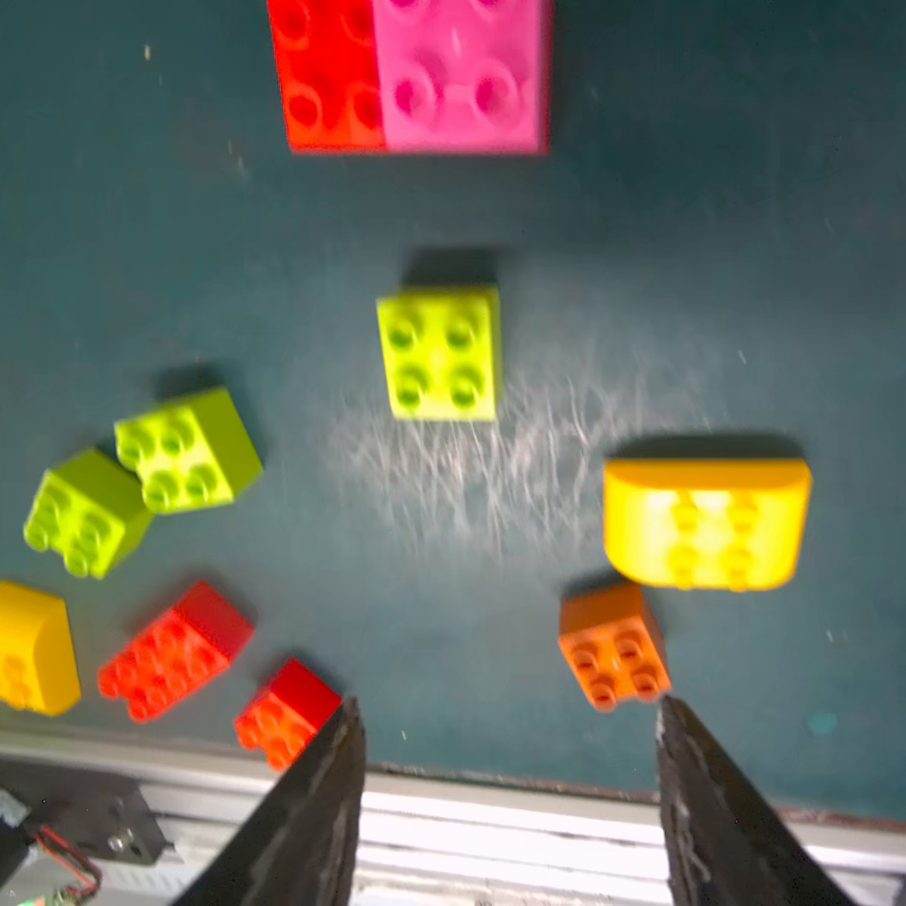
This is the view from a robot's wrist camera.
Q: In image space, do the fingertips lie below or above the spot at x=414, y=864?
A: above
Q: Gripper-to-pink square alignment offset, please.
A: 7mm left and 108mm up
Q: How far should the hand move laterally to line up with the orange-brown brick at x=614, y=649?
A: 43mm right
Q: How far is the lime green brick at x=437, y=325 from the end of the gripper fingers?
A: approx. 94mm
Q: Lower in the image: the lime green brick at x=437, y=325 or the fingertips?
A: the fingertips
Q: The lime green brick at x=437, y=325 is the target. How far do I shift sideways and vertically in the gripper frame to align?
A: 16mm left and 53mm up
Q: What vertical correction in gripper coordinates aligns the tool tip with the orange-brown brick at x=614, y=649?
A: 54mm down
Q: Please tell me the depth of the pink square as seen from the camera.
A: approx. 98mm
